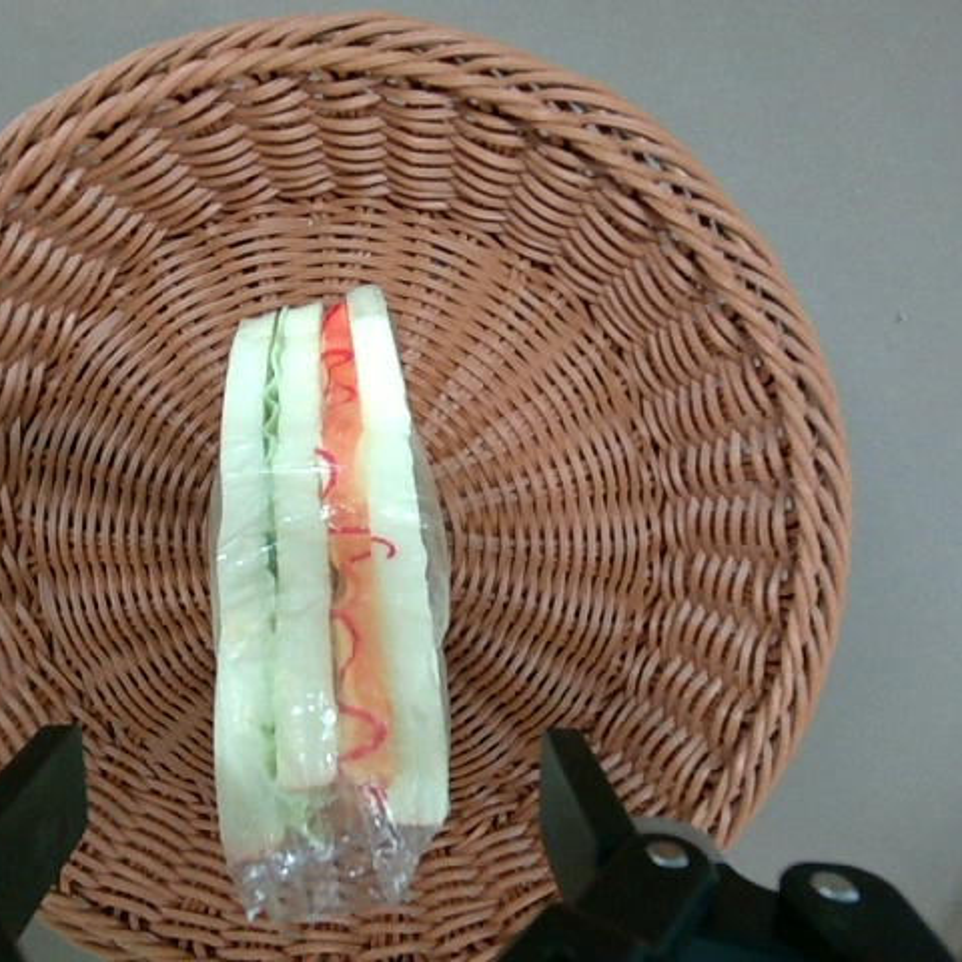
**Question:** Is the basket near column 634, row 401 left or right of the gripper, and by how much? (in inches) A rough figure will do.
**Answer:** right: 4 in

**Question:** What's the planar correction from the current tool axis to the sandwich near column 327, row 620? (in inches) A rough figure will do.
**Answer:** right: 0 in; up: 1 in

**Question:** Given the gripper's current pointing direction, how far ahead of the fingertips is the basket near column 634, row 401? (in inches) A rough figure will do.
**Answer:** 4 in

